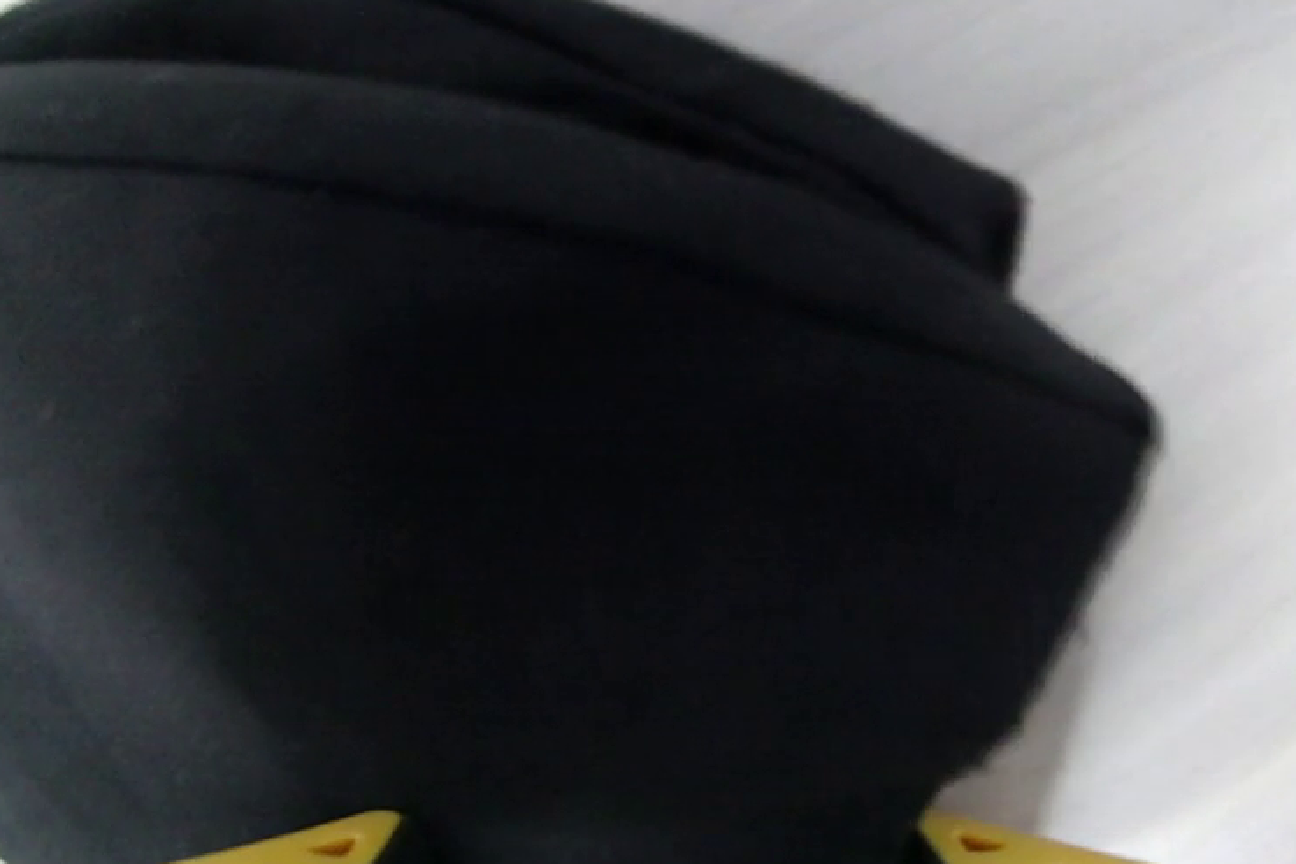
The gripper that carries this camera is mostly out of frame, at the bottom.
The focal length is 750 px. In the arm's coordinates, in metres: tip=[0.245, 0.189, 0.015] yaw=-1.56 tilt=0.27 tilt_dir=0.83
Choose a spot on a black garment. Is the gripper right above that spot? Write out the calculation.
Black garment: pixel (529, 429)
Where the gripper would land: (684, 860)
Offset right in the image ~ -0.013 m
Offset up in the image ~ 0.058 m
Image right, in the arm's axes = (cos(yaw), sin(yaw)) = (cos(-1.56), sin(-1.56)) = (0.011, -1.000)
Image up, in the arm's axes = (-sin(yaw), cos(yaw)) = (1.000, 0.011)
Move = offset right * image right + offset up * image up = -0.013 * (0.011, -1.000) + 0.058 * (1.000, 0.011) = (0.058, 0.014) m
Goal = tip + move = (0.245, 0.189) + (0.058, 0.014) = (0.303, 0.203) m
Length of the move = sqrt(0.058**2 + 0.014**2) = 0.060 m
Lined up (within 0.02 m)? 0.060 >= 0.02, so no
